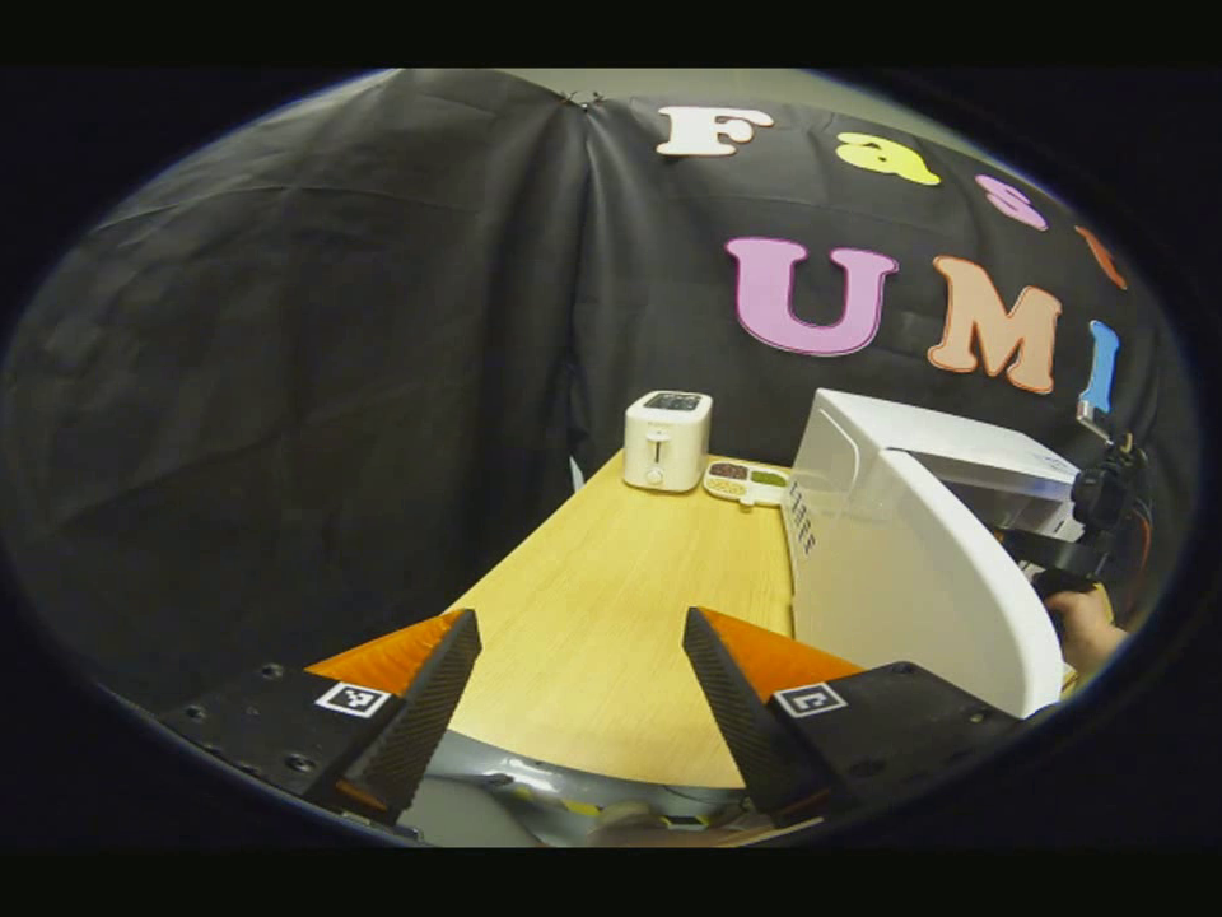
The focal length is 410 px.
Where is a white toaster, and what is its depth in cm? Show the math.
Position in the image: (667, 440)
Opposite edges: (624, 438), (706, 445)
Size in the image = sqrt((706 - 624)^2 + (445 - 438)^2) = 82 px
Physical size ≈ 12.9 cm
Distance = focal length * physical size / size in the image = 410 * 12.9 / 82 = 64.5 cm
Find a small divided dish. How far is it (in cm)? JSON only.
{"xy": [746, 483], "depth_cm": 66.3}
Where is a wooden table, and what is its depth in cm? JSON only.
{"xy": [614, 599], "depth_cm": 40.4}
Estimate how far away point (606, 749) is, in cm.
23.3
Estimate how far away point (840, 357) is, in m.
0.625
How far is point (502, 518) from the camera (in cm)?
76.0
